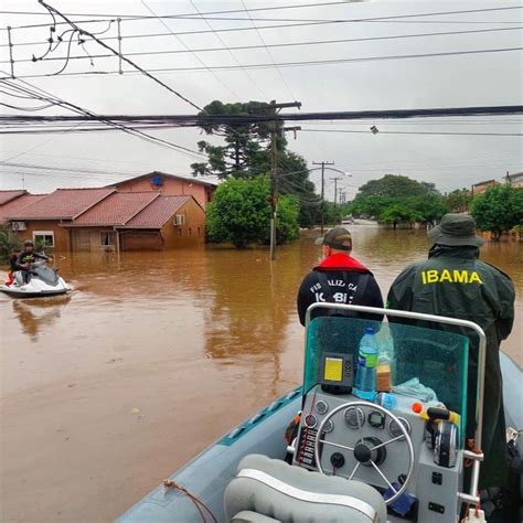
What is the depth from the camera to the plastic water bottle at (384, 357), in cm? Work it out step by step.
Edges: (386, 324), (384, 392)
True span across the view ≈ 28.4 cm
Apparent span = sqrt((386 - 384)^2 + (392 - 324)^2) = 68 px
Focal length ≈ 460 px
Depth = focal length * true span / apparent span = 460 * 28.4 / 68 = 192.1 cm
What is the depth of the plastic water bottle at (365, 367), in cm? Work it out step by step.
Edges: (368, 326), (365, 400)
True span across the view ≈ 30.7 cm
Apparent span = sqrt((368 - 365)^2 + (400 - 326)^2) = 74 px
Depth = focal length * true span / apparent span = 460 * 30.7 / 74 = 190.8 cm
